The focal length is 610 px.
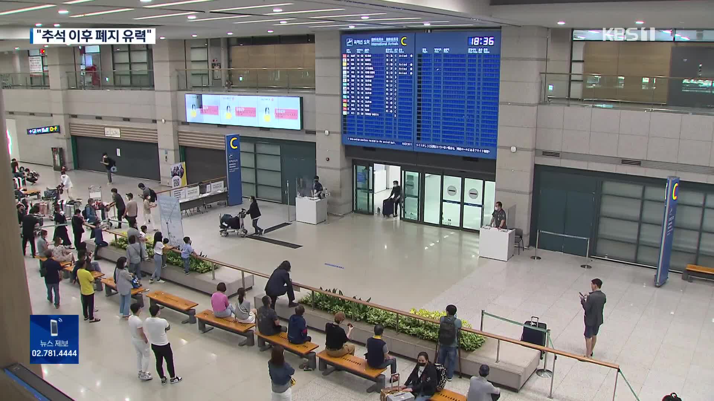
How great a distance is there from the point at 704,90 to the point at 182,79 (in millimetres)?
17565

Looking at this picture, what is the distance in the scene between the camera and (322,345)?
34.8 ft

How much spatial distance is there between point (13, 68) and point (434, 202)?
2565 cm

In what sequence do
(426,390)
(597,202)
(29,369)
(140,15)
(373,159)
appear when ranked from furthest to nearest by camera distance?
(373,159), (597,202), (140,15), (426,390), (29,369)

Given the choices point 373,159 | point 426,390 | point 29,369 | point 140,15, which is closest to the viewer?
point 29,369

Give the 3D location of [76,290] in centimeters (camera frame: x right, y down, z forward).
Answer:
(-613, 198, 1334)

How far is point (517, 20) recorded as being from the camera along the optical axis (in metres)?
13.7

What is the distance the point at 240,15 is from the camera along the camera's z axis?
1238cm

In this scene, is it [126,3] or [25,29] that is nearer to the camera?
[126,3]

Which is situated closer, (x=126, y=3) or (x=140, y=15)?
(x=126, y=3)

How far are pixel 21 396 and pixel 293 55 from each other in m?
20.2

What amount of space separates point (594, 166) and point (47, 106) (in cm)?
2435

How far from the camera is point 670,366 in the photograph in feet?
32.9

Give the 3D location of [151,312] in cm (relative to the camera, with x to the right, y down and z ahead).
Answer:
(-300, 164, 889)

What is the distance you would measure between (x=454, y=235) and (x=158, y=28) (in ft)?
36.0

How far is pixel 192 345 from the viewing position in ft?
35.0

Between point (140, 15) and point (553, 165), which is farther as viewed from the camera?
point (553, 165)

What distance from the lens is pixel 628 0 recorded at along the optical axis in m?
11.5

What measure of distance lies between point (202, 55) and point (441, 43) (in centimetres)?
1201

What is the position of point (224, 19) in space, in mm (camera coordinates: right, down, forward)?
(-2928, -4007, 13508)

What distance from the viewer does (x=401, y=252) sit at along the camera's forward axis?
1617 cm

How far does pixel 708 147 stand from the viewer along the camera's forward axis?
1370 centimetres

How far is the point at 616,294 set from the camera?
1323 centimetres
